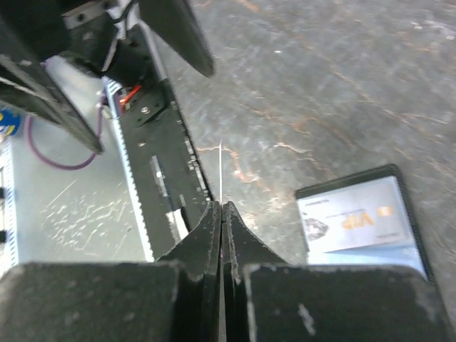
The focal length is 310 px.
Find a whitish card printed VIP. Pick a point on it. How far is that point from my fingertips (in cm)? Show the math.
Where the fingertips would meet: at (222, 207), depth ~ 15.0 cm
Whitish card printed VIP: at (354, 215), depth ~ 29.4 cm
Forward = object depth - fingertip depth = 29.4 - 15.0 = 14.4 cm
Right of the fingertips ~ 12.5 cm
Down from the fingertips ~ 2.5 cm
Straight-line distance = sqrt(forward**2 + right**2 + down**2) = sqrt(14.4**2 + 12.5**2 + 2.5**2) = 19.2 cm
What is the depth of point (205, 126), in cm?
43.0
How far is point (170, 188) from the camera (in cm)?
44.1
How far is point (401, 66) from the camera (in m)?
0.309
